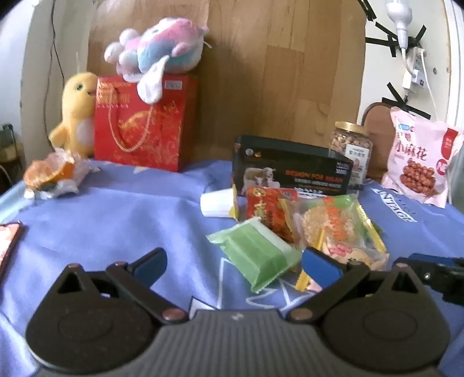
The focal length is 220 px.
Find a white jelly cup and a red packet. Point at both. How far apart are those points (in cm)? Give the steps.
White jelly cup: pixel (217, 203), depth: about 26.2 cm
Red packet: pixel (269, 211), depth: about 26.4 cm
Difference across the image: about 6.4 cm
Depth difference = 26.4 - 26.2 = 0.2 cm
Distance = sqrt(difference across the image^2 + depth difference^2) = sqrt(6.4^2 + 0.2^2) = 6.4 cm
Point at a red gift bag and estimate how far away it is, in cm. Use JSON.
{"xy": [142, 121], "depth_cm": 37.2}
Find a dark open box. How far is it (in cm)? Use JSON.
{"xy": [290, 166], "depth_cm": 32.9}
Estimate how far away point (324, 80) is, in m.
0.44
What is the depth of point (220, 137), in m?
0.51
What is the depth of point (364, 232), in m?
0.22
